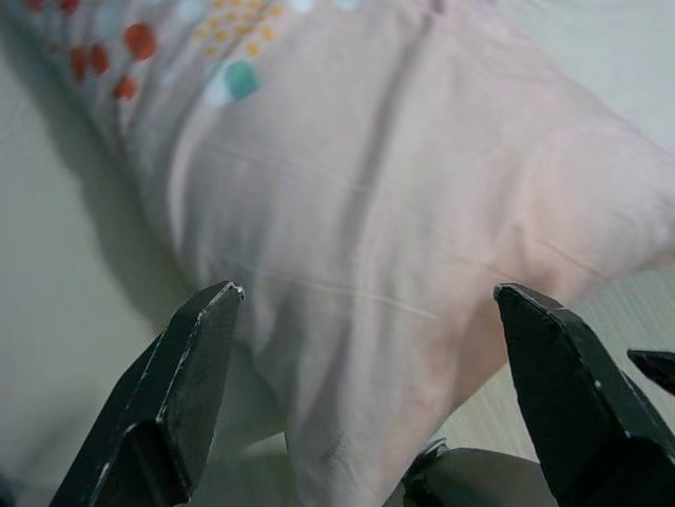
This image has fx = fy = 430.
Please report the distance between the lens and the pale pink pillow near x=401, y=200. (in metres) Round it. 0.27
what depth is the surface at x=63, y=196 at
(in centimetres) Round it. 35
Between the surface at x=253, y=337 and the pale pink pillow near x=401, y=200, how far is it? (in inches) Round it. 5
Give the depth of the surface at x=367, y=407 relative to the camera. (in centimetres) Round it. 24
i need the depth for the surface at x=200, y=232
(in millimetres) 258
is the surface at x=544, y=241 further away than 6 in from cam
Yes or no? Yes.
